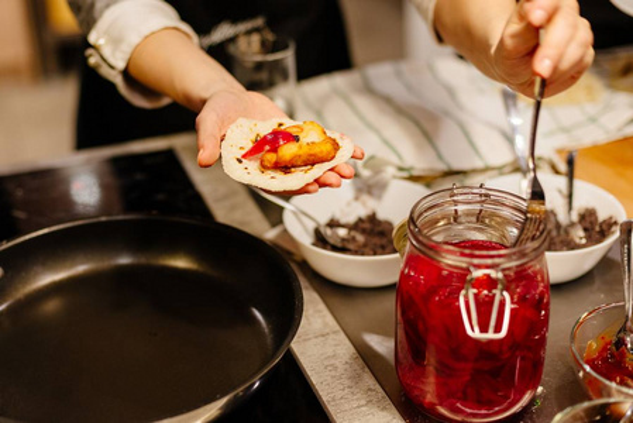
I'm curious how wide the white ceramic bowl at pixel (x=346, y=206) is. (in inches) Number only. 5.1
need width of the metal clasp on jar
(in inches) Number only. 1.4
